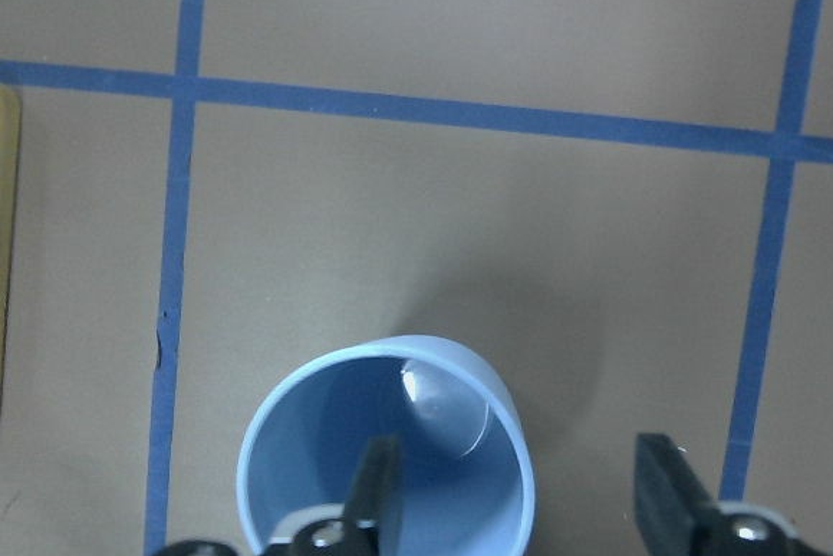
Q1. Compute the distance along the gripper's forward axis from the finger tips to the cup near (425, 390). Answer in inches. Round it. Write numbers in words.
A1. Five inches

